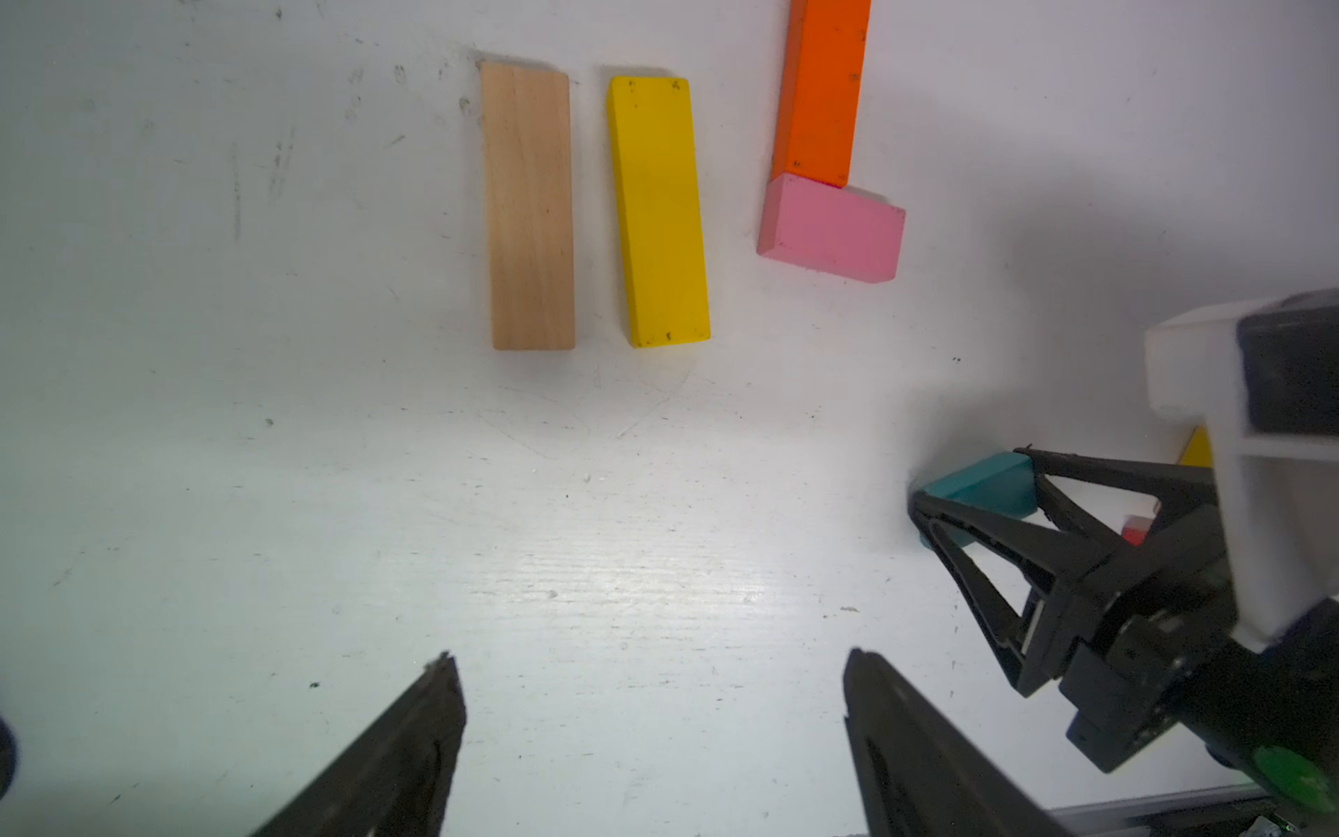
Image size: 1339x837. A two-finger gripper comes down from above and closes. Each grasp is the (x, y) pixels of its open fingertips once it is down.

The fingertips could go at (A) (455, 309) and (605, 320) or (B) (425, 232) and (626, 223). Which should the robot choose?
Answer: A

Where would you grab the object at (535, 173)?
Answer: [[455, 213], [599, 223]]

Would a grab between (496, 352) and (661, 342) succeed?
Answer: No

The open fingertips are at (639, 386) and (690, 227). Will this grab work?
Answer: No

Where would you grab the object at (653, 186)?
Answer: [[589, 225], [719, 219]]

